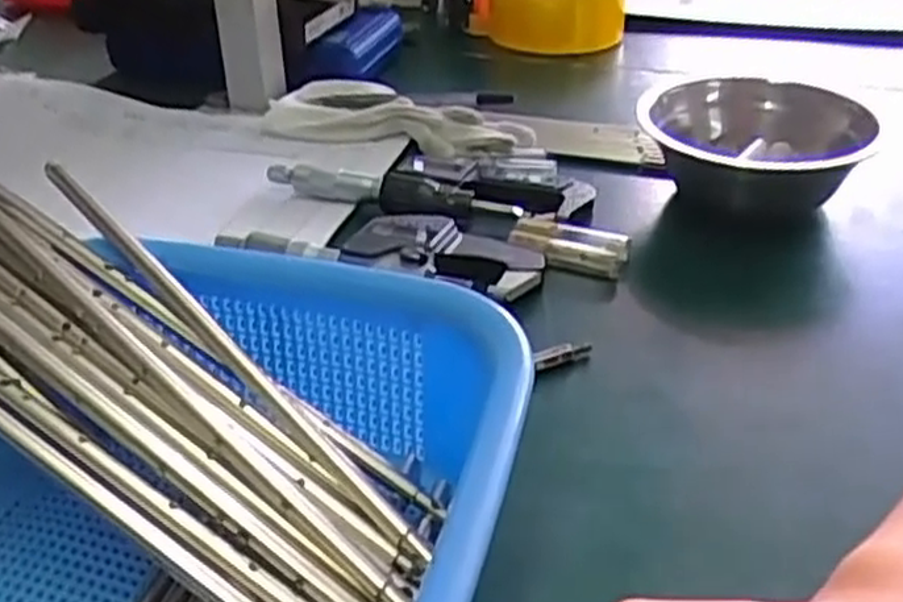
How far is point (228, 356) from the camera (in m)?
0.32
